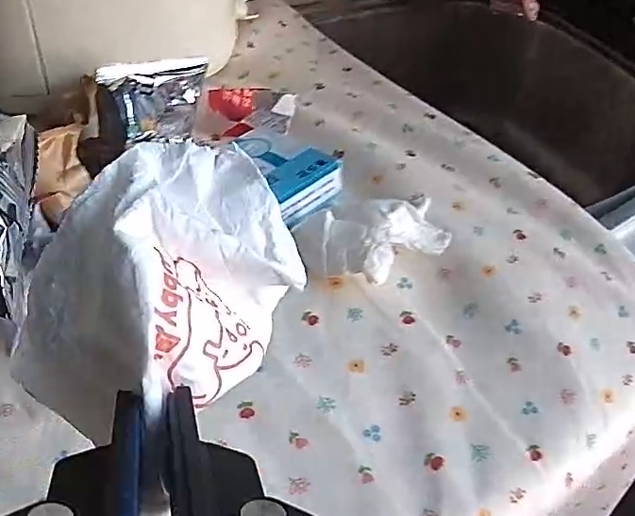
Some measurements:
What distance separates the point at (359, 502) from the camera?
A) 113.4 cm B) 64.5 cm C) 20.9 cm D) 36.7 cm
C) 20.9 cm
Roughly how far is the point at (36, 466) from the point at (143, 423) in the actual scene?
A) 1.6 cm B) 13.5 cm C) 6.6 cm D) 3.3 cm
B) 13.5 cm
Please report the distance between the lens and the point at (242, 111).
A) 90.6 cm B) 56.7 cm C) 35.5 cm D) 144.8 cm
C) 35.5 cm
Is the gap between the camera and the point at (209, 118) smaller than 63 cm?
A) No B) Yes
B) Yes
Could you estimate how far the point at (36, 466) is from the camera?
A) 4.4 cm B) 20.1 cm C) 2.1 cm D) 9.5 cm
B) 20.1 cm
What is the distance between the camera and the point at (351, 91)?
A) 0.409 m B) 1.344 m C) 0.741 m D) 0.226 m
A) 0.409 m
